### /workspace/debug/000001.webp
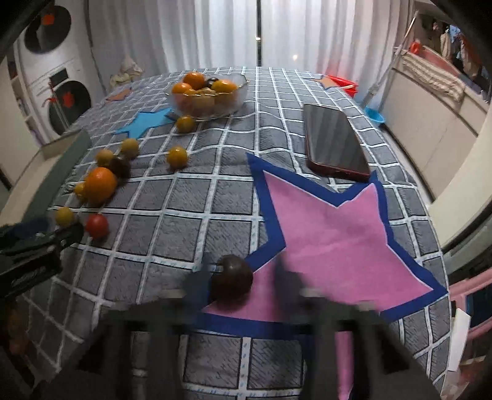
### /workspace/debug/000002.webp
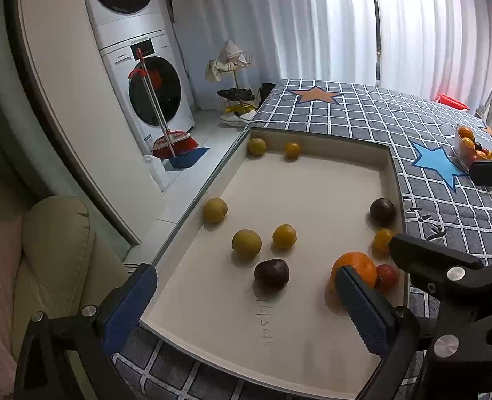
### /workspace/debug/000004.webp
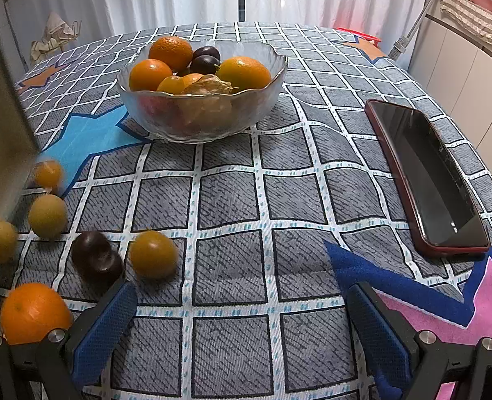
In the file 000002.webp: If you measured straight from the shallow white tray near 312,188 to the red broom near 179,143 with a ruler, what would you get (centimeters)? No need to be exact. 112
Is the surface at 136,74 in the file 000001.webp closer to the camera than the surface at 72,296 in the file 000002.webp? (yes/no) no
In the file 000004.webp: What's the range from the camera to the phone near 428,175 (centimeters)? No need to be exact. 15
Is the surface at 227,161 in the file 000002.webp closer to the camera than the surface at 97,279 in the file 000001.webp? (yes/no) no
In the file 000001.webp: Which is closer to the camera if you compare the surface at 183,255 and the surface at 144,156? surface at 183,255
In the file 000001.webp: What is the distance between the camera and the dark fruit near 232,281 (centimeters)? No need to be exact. 10
